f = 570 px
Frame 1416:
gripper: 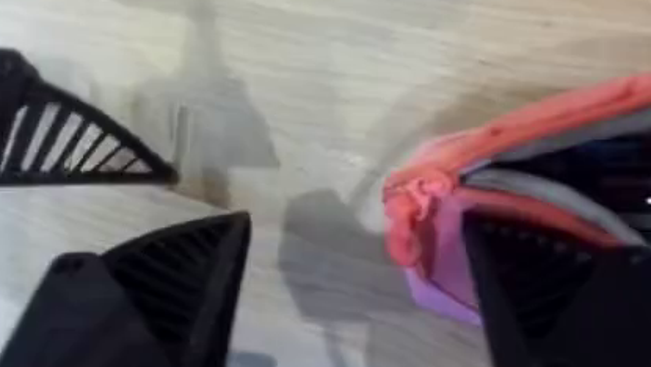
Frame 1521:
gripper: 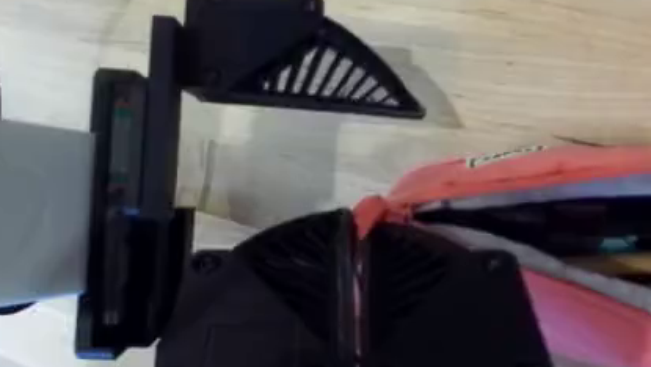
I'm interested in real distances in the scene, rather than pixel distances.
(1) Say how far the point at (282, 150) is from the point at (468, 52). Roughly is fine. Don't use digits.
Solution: twelve centimetres
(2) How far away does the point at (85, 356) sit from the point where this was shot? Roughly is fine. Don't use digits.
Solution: twenty centimetres
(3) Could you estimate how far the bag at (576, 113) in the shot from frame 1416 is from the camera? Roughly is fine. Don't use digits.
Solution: nineteen centimetres
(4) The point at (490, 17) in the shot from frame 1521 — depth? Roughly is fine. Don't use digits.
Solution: thirty-one centimetres
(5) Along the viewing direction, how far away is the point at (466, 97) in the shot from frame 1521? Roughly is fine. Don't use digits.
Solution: thirty-one centimetres
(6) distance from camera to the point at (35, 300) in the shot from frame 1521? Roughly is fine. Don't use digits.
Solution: eighteen centimetres
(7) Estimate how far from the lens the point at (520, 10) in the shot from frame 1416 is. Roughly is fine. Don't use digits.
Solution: twenty-five centimetres
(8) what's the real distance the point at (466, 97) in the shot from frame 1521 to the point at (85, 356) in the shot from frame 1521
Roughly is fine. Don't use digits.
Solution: twenty-two centimetres
